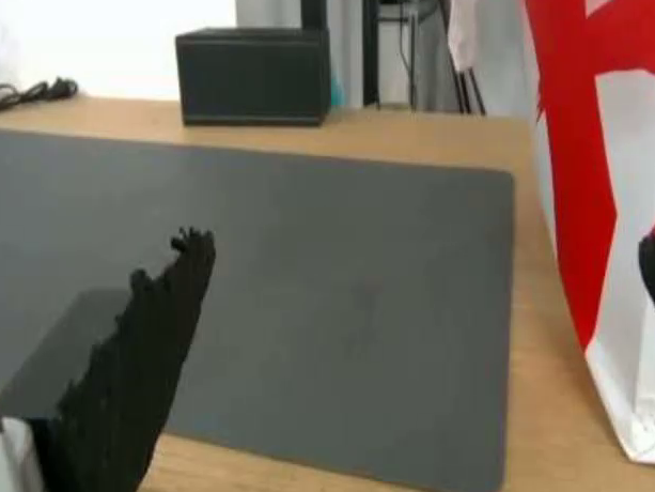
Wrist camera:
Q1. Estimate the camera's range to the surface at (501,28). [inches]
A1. 112.0

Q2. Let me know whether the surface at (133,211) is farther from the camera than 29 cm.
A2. Yep

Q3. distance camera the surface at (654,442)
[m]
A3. 0.183

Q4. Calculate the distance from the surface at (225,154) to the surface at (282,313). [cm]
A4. 33.0

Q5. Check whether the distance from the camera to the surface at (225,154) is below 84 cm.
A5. Yep

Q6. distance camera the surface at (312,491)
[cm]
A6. 19.1

